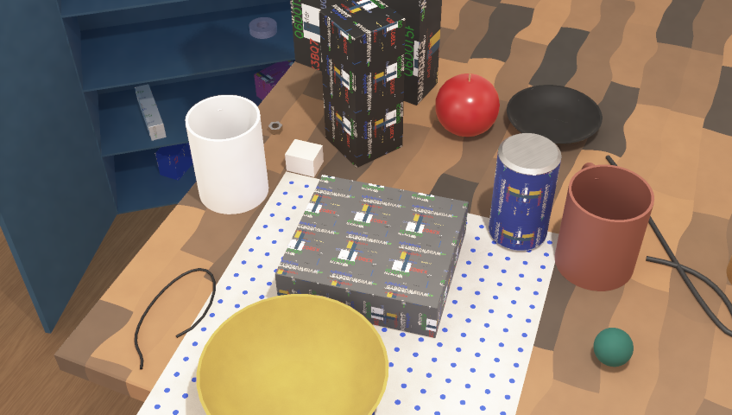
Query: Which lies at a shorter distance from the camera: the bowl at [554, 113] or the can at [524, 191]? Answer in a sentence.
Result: The can is in front.
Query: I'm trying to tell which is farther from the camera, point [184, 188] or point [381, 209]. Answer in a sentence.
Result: The farther one is point [184, 188].
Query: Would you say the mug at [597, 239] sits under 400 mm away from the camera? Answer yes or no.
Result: No.
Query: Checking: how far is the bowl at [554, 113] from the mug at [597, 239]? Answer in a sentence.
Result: It comes to 307 mm.
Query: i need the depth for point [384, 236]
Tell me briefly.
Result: Close to 938 mm.
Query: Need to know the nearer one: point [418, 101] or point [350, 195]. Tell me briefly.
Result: Looks like point [350, 195].
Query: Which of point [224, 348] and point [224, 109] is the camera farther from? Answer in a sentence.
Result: It would be point [224, 109].
